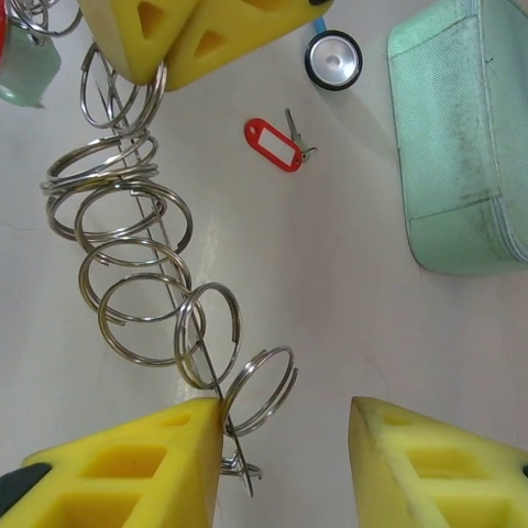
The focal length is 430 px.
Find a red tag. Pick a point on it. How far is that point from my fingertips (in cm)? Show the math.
Where the fingertips would meet: pixel (286, 418), depth ≈ 9.4 cm
Red tag: pixel (268, 142), depth ≈ 29.4 cm
Forward = object depth − fingertip depth = 29.4 − 9.4 = 20.0 cm
Right of the fingertips ≈ -0.9 cm
Down from the fingertips ≈ -11.6 cm
Distance = √(forward² + right² + down²) = √(20.0² + (-0.9)² + (-11.6)²) = 23.1 cm
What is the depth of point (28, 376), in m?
0.186
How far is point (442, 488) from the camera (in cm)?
5.9
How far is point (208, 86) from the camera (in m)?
0.270
